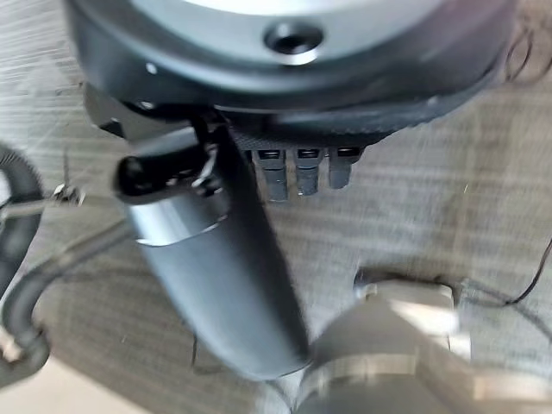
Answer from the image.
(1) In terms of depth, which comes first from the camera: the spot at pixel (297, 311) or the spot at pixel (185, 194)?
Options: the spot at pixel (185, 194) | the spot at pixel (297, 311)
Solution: the spot at pixel (185, 194)
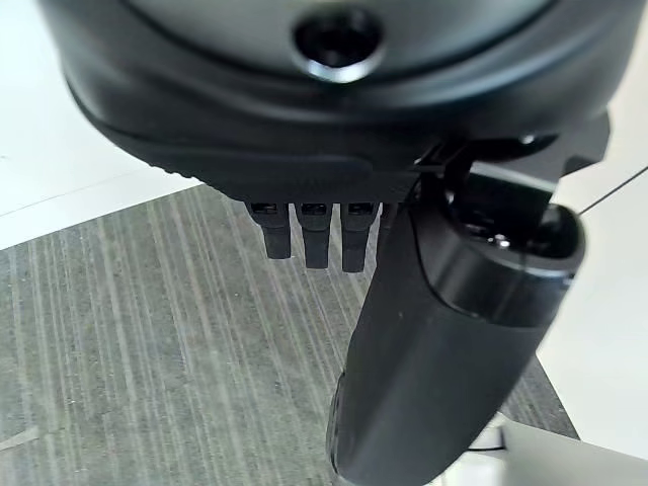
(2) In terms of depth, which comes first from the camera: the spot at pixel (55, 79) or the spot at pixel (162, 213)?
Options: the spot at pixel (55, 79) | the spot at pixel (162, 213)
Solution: the spot at pixel (55, 79)
